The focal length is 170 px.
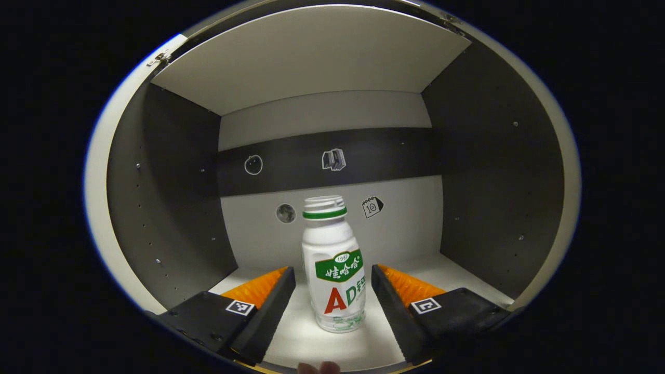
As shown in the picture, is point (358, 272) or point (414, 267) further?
point (414, 267)

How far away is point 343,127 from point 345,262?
0.29m

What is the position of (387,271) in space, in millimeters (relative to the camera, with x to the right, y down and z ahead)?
(50, 83, 126)

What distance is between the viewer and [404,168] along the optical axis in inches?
12.49

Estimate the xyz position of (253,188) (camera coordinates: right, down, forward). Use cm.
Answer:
(-16.8, -0.2, 32.8)

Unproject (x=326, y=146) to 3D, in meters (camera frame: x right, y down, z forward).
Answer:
(-0.012, -0.098, 0.320)

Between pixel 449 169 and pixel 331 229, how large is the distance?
0.29 meters

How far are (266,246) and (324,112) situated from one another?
357 mm

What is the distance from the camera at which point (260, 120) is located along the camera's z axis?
0.32m

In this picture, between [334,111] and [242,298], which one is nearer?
[242,298]

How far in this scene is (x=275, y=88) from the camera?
270mm

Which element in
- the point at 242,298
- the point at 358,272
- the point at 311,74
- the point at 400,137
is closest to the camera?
the point at 242,298

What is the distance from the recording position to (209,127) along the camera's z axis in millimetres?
286

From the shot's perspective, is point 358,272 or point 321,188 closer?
point 358,272

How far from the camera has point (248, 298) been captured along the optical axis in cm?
8.1

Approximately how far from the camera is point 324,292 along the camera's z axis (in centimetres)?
12.8

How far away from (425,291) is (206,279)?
364mm

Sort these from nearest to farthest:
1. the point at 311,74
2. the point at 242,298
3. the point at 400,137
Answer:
the point at 242,298
the point at 311,74
the point at 400,137

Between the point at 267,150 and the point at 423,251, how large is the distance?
0.44 meters

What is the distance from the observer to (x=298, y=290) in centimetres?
26.3

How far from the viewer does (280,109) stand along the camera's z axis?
32.0 centimetres

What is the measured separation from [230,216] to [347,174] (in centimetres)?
28.8

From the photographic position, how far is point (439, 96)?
239mm
